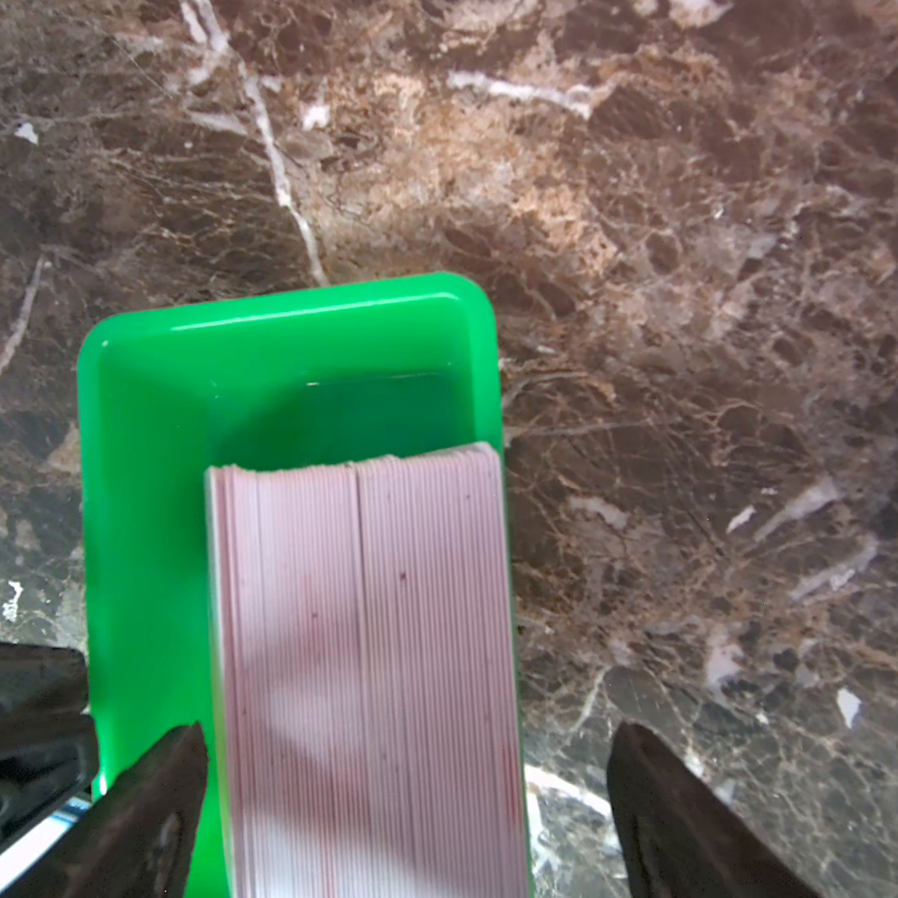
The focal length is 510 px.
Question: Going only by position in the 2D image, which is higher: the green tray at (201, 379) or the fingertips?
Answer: In the 2D image, the green tray at (201, 379) appears higher than the fingertips.

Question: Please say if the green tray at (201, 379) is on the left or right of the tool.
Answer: Pretty sure it's left.

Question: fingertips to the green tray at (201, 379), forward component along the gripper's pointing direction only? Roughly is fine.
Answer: About 7 centimetres, forward only.

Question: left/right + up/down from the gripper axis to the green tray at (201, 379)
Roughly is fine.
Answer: Shift 5 centimetres to the left and 5 centimetres up.

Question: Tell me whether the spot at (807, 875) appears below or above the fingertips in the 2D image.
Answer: In the 2D image, the spot at (807, 875) is below the fingertips.

